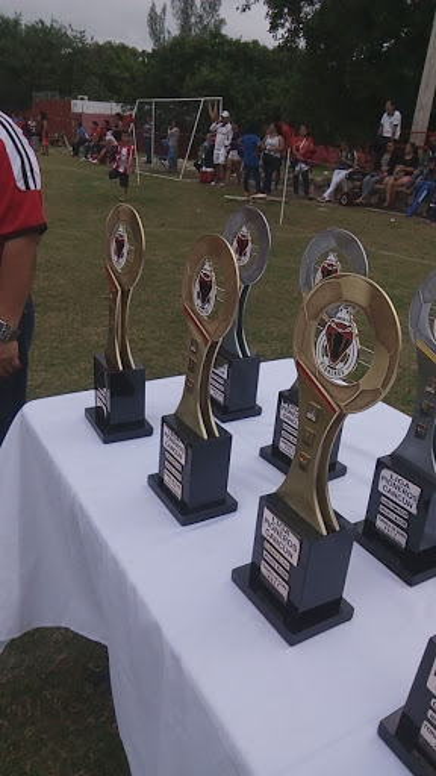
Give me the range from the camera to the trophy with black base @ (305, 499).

In this image, the depth of the trophy with black base @ (305, 499) is roughly 0.830 metres.

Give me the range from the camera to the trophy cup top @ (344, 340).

In this image, the depth of the trophy cup top @ (344, 340) is roughly 0.808 metres.

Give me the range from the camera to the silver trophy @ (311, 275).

In this image, the depth of the silver trophy @ (311, 275) is roughly 1.094 metres.

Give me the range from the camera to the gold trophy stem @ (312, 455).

In this image, the depth of the gold trophy stem @ (312, 455) is roughly 0.831 metres.

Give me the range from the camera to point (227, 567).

In this image, the depth of point (227, 567) is roughly 0.912 metres.

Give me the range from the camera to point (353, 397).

In this image, the depth of point (353, 397) is roughly 0.784 metres.

